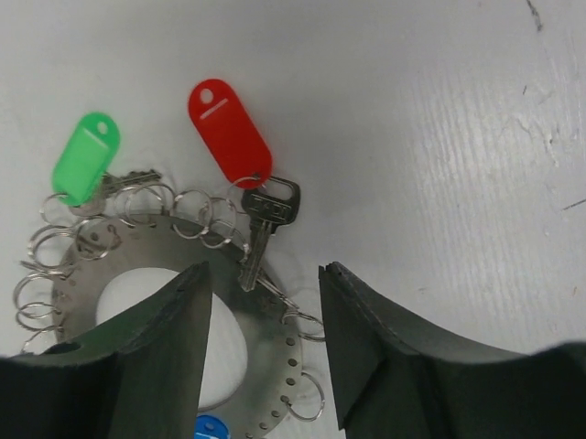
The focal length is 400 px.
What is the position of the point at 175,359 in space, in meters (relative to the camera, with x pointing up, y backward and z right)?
(-0.032, -0.089, -0.027)

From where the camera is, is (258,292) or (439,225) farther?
(258,292)

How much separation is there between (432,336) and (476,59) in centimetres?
11.3

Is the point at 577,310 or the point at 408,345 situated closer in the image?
the point at 408,345

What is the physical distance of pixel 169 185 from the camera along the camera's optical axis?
0.595 feet

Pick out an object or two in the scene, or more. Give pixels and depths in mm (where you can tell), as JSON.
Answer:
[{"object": "red key", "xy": [229, 133], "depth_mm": 167}, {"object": "keyring", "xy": [308, 317]}]

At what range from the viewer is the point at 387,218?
0.552 feet

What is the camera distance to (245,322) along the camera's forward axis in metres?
0.194

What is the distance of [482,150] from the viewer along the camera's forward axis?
0.155m

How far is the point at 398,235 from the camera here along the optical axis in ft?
0.556

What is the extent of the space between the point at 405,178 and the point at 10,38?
0.190 meters

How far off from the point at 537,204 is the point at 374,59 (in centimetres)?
8.4

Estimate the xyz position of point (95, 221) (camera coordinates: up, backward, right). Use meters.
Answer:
(-0.001, -0.194, -0.100)

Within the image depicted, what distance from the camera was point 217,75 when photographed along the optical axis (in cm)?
16.4

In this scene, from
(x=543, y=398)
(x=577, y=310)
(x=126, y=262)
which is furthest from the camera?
(x=126, y=262)

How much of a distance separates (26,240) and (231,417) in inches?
5.79

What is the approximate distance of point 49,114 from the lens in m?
0.182

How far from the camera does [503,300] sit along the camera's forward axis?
16.9 centimetres
